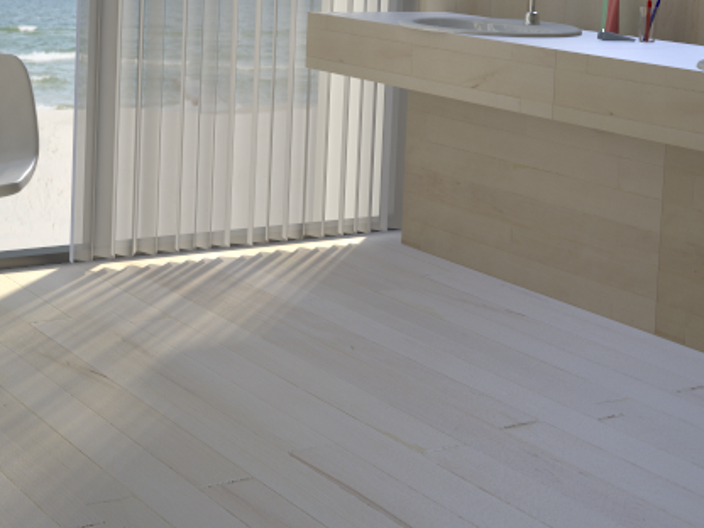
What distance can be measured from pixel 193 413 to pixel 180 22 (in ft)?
5.16

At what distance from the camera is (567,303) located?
4.34m

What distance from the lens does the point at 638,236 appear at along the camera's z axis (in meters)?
4.06

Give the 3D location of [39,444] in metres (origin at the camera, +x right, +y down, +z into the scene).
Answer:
(-0.62, 0.35, 3.13)

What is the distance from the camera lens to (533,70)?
12.3 ft

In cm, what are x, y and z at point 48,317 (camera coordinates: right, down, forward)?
(-79, 13, 403)

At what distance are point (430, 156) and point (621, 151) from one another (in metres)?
0.91

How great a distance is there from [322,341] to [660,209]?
3.14 feet

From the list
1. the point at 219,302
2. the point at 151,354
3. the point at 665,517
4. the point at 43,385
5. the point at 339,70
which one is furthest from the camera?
the point at 339,70

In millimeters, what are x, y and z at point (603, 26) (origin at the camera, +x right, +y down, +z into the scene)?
(708, -663, 4150)

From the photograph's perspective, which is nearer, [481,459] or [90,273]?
[481,459]

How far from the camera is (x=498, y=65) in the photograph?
12.7ft

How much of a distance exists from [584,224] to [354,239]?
3.46 ft

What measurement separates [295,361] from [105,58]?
125 cm

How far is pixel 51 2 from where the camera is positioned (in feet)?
47.2

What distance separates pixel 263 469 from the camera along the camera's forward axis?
3.03 meters

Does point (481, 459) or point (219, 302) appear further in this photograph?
point (219, 302)

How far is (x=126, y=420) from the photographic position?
10.8 feet

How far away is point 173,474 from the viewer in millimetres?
2990

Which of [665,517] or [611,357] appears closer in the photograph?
[665,517]

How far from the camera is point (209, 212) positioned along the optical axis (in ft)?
15.4

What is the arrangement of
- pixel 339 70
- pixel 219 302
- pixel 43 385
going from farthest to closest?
pixel 339 70
pixel 219 302
pixel 43 385

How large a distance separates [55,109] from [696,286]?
11479 millimetres
